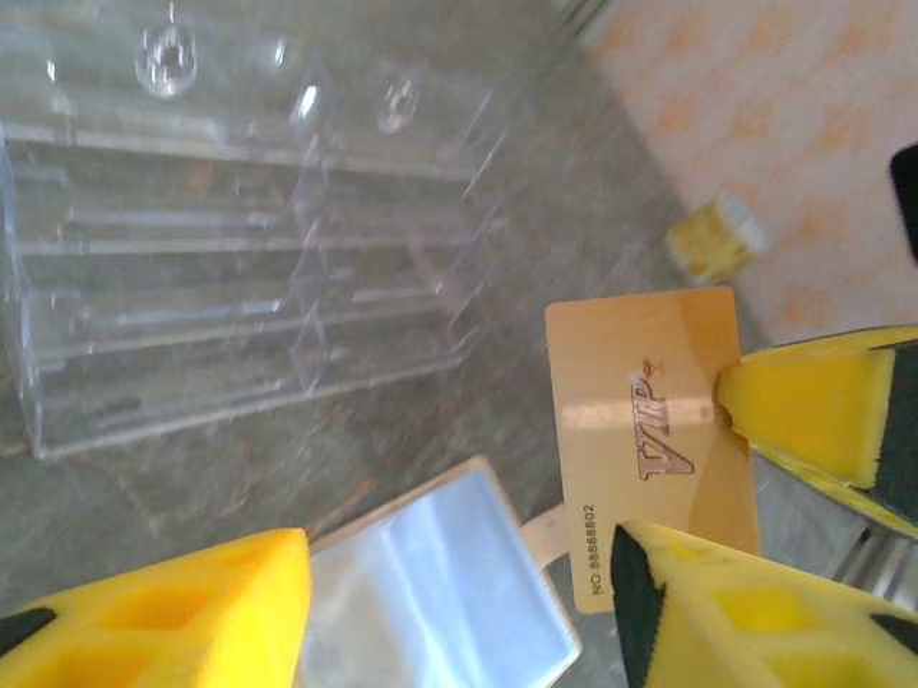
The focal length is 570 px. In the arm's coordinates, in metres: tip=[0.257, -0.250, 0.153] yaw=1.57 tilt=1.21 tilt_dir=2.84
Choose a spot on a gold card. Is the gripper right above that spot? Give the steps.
Gold card: at (651, 452)
Where the gripper would land: (206, 659)
Offset right in the picture ~ 0.071 m
Offset up in the picture ~ 0.043 m
Picture right, in the arm's axes = (cos(yaw), sin(yaw)) = (cos(1.57), sin(1.57)) = (0.001, 1.000)
Picture up, in the arm's axes = (-sin(yaw), cos(yaw)) = (-1.000, 0.001)
Move = offset right * picture right + offset up * picture up = 0.071 * (0.001, 1.000) + 0.043 * (-1.000, 0.001) = (-0.043, 0.071) m
New position = tip + move = (0.257, -0.250) + (-0.043, 0.071) = (0.214, -0.179) m
Length of the move = sqrt((-0.043)**2 + 0.071**2) = 0.083 m
Lined up (within 0.02 m)? 0.083 >= 0.02, so no
